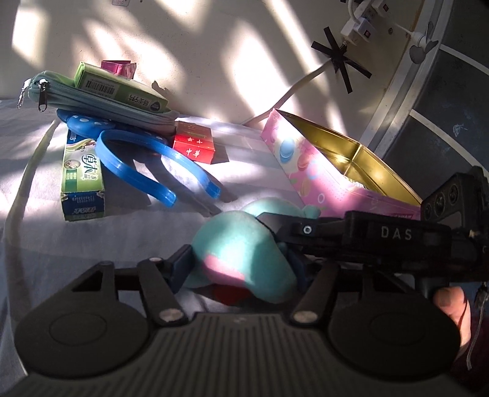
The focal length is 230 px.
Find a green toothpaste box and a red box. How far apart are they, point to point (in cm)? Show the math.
Green toothpaste box: at (82, 183), depth: about 15.5 cm
Red box: at (194, 142), depth: about 29.3 cm
Difference across the image: about 9.2 cm
Depth difference = 29.3 - 15.5 = 13.8 cm
Straight-line distance = sqrt(difference across the image^2 + depth difference^2) = sqrt(9.2^2 + 13.8^2) = 16.6 cm
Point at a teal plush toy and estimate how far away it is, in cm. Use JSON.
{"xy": [237, 251], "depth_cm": 12.4}
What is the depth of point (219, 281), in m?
0.13
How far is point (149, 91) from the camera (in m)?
0.25
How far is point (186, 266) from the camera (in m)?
0.12
